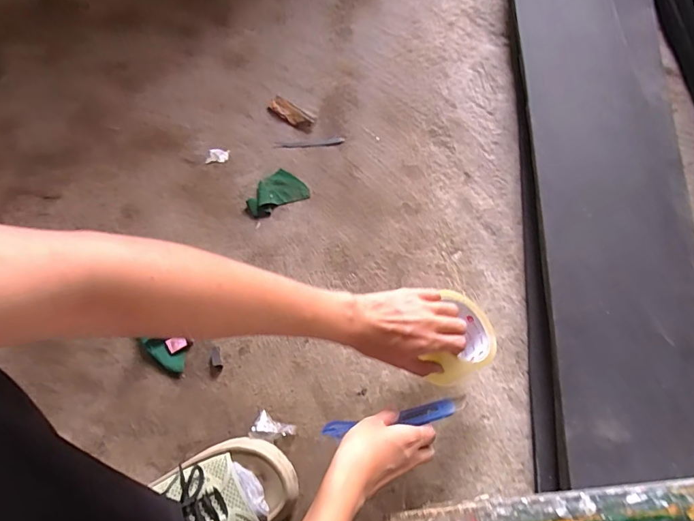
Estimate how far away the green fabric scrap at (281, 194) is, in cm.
63.4
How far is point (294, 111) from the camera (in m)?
0.68
